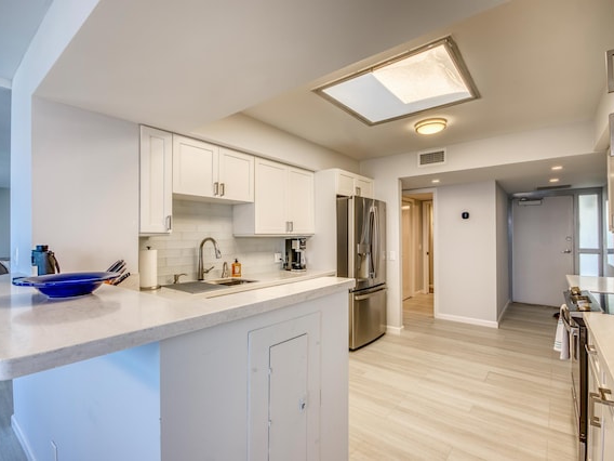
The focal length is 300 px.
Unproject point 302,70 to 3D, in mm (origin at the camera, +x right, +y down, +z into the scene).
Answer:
(-28, -811, 1541)

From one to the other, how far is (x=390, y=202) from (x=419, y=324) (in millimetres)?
1990

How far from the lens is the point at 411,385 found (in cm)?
287

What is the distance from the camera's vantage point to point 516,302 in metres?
6.15

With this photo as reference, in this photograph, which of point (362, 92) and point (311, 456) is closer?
point (311, 456)

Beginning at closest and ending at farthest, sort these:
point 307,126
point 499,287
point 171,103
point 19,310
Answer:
point 19,310 → point 171,103 → point 307,126 → point 499,287

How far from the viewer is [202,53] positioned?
4.47 feet

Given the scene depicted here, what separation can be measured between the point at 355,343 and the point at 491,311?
2.43 meters

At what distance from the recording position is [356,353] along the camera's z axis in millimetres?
3662

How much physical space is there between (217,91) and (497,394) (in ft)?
10.8

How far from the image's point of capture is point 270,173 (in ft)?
11.1

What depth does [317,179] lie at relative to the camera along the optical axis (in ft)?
13.1

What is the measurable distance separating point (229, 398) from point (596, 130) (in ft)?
13.0

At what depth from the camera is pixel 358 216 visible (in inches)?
151

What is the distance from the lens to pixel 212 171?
2.78 meters

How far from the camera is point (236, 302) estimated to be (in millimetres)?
1076

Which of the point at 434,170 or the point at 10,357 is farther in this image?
the point at 434,170

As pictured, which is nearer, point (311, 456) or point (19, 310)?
point (19, 310)

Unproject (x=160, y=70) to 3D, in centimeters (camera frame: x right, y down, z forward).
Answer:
(-73, -80, 149)

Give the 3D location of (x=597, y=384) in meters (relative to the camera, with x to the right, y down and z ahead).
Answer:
(1.34, 0.71, 1.44)

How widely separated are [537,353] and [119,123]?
483 centimetres

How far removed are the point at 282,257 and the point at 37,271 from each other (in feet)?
8.57

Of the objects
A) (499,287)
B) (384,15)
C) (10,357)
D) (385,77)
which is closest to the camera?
(10,357)
